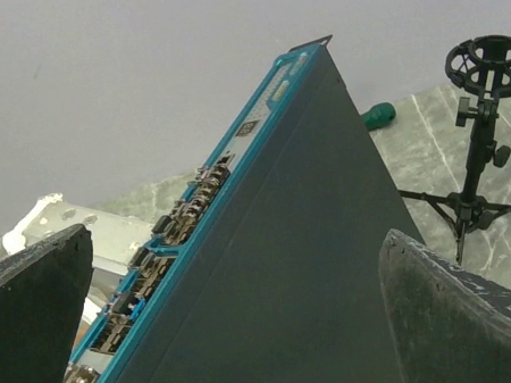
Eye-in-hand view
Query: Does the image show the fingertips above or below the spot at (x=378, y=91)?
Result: below
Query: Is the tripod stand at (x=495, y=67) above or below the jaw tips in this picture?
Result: above
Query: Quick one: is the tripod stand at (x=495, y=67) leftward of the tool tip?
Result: nope
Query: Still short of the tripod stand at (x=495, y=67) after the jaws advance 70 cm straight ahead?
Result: nope
